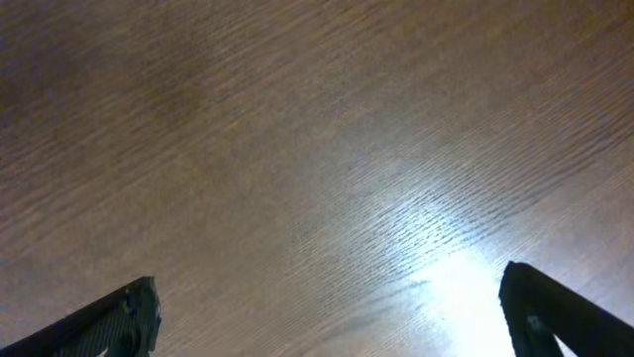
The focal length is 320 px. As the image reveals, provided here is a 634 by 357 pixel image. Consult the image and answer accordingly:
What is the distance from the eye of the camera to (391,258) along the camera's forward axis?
0.223 m

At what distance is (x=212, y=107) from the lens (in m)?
0.181

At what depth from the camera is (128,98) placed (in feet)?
0.561

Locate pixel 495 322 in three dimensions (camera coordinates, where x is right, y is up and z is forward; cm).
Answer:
(14.5, -11.6, 25.4)

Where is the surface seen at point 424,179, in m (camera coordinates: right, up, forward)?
(0.074, -0.002, 0.217)

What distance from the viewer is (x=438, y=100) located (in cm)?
20.8

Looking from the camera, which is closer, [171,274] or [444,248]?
[171,274]

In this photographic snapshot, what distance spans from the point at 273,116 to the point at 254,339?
0.146m

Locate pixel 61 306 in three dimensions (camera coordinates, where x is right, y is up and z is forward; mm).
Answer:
(-146, -75, 184)

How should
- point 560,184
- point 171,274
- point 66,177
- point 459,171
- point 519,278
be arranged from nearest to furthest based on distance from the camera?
point 519,278
point 66,177
point 171,274
point 459,171
point 560,184

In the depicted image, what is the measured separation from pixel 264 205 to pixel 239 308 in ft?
0.230

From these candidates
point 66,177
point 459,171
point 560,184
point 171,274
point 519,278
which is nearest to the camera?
point 519,278

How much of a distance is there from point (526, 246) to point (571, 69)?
0.132 m

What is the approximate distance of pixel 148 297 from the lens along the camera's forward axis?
0.088 metres

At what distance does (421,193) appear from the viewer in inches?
8.58

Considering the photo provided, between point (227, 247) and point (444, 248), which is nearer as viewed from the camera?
point (227, 247)

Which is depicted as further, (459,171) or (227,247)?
(459,171)

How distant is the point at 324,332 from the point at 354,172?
0.375 feet

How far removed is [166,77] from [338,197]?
0.396 feet

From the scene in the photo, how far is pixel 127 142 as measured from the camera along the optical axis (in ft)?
0.573

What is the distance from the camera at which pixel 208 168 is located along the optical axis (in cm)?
18.6

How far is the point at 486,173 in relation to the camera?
226 millimetres

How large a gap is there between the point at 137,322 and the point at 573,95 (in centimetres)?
29.1
